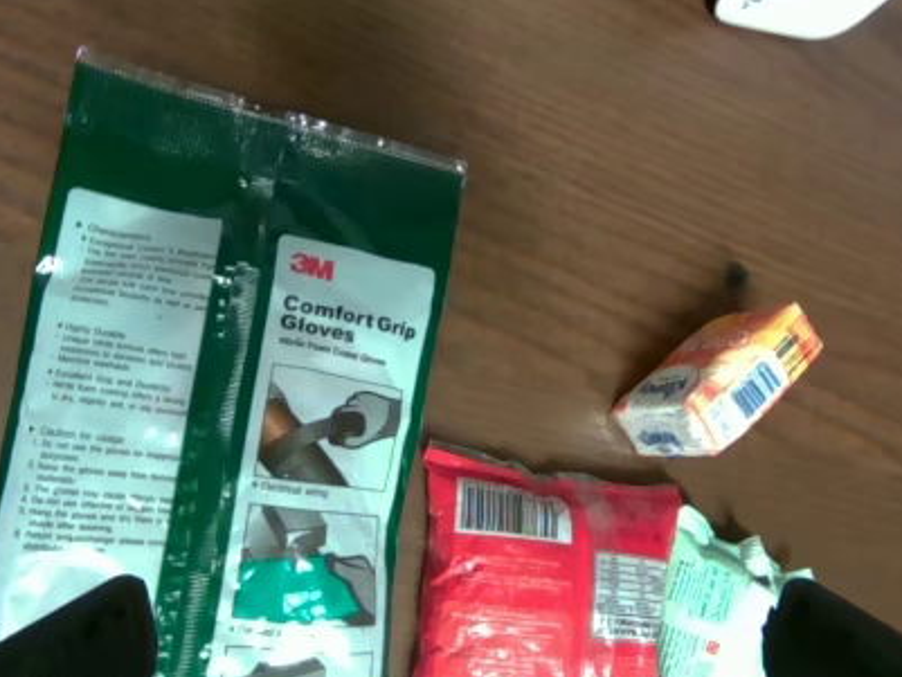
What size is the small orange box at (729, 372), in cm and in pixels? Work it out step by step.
True size: about 8.6 cm
Endpoints: (642, 452), (800, 308)
Size in the image = sqrt((800 - 642)^2 + (452 - 308)^2) = 214 px
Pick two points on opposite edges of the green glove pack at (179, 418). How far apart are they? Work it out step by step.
True size: about 13.3 cm
Endpoints: (16, 387), (409, 462)
Size in the image = sqrt((409 - 16)^2 + (462 - 387)^2) = 400 px
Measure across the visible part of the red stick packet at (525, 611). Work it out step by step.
True size: about 9.1 cm
Endpoints: (421, 605), (659, 620)
Size in the image = sqrt((659 - 421)^2 + (620 - 605)^2) = 238 px
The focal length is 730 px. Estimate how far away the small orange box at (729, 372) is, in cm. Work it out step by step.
Depth = focal length * true size / size in the image = 730 * 8.6 / 214 = 29.3 cm
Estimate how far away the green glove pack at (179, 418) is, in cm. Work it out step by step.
Depth = focal length * true size / size in the image = 730 * 13.3 / 400 = 24.3 cm
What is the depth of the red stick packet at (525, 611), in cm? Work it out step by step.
Depth = focal length * true size / size in the image = 730 * 9.1 / 238 = 27.9 cm
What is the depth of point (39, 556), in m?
0.23
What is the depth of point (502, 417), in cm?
30.0
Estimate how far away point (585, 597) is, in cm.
26.6
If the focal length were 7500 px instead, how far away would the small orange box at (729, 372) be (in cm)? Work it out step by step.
Depth = focal length * true size / size in the image = 7500 * 8.6 / 214 = 301.4 cm
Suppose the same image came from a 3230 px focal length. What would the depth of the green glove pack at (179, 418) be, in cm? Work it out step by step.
Depth = focal length * true size / size in the image = 3230 * 13.3 / 400 = 107.4 cm
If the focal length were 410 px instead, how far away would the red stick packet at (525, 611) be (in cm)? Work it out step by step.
Depth = focal length * true size / size in the image = 410 * 9.1 / 238 = 15.7 cm
